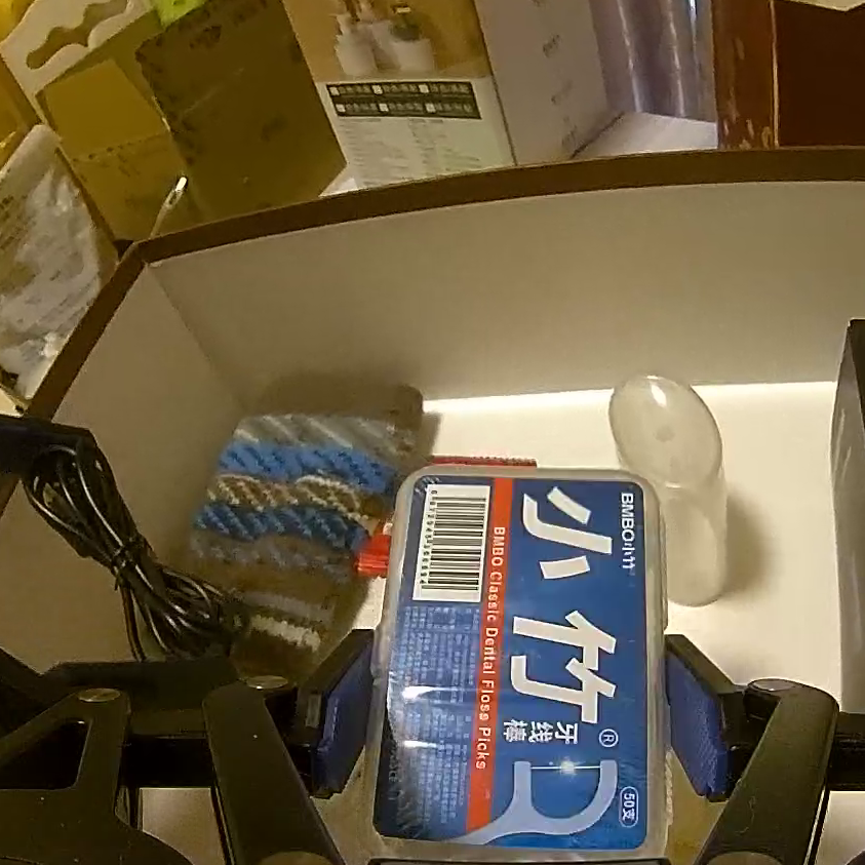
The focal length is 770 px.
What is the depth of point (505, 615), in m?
0.13
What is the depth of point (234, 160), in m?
1.01
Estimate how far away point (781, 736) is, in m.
0.08
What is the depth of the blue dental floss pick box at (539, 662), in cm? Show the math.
Real span ≈ 4.7 cm
Endpoints: (378, 662), (661, 662)
Span in pixels = 661 - 378 = 283 px
Distance = focal length * real span / span in pixels = 770 * 4.7 / 283 = 12.8 cm
